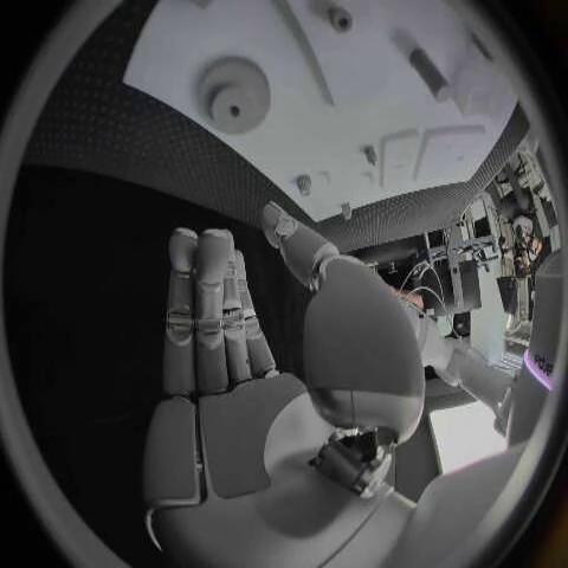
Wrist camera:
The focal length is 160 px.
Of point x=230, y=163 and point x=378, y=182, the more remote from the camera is point x=378, y=182.
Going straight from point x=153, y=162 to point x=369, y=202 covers 38.8 centimetres.
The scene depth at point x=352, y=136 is 14.6 centimetres.
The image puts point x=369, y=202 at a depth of 30.0 centimetres.
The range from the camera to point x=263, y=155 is 17.1 centimetres.
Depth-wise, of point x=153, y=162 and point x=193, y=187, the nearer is point x=153, y=162.
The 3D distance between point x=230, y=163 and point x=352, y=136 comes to 15.3 centimetres.
